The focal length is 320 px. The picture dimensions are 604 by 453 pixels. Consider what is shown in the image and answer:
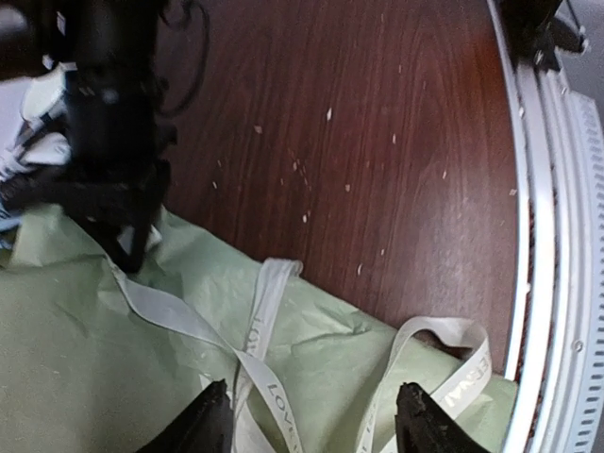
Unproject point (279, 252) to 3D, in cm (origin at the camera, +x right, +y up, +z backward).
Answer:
(-2.4, -1.3, -25.7)

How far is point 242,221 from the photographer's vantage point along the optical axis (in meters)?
0.267

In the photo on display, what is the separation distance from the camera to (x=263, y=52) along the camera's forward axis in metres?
0.313

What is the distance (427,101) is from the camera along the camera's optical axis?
276 mm

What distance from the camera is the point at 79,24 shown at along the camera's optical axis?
4.07 inches

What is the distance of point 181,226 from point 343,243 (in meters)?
0.132

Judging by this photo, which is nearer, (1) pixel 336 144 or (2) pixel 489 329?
(2) pixel 489 329

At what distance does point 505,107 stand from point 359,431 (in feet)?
1.050

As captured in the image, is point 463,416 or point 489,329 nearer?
point 463,416

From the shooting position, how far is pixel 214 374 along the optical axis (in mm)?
200

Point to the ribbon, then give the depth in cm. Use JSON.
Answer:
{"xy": [177, 322], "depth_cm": 20.4}

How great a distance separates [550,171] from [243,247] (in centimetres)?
30.0

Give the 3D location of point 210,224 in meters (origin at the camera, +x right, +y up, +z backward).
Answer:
(-0.087, 0.011, -0.270)

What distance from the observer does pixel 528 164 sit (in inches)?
9.84

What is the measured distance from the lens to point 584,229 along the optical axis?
227 millimetres

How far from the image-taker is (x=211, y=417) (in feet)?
0.256

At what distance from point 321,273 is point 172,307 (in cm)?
11.7
